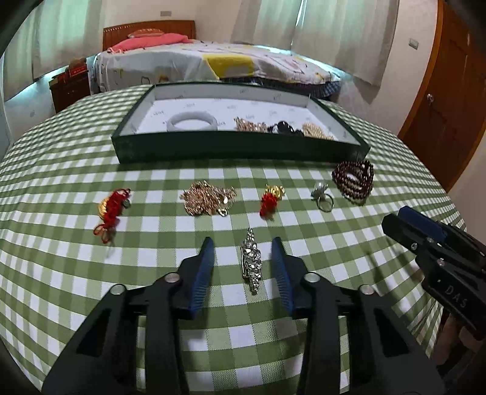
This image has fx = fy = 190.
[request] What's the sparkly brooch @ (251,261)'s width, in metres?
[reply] 0.013 m
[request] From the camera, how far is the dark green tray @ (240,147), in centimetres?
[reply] 18.9 cm
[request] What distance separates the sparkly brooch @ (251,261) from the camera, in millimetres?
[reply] 119 mm
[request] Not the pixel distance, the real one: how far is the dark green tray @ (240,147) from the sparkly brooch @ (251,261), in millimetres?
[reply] 117 mm
